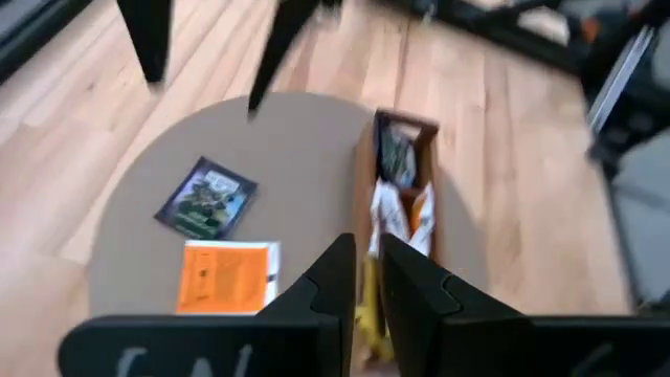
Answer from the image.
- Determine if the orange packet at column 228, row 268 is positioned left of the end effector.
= yes
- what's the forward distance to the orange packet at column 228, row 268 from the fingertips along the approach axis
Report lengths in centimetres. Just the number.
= 15.7
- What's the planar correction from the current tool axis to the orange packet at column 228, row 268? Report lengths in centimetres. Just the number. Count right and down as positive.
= (-10.6, 10.8)
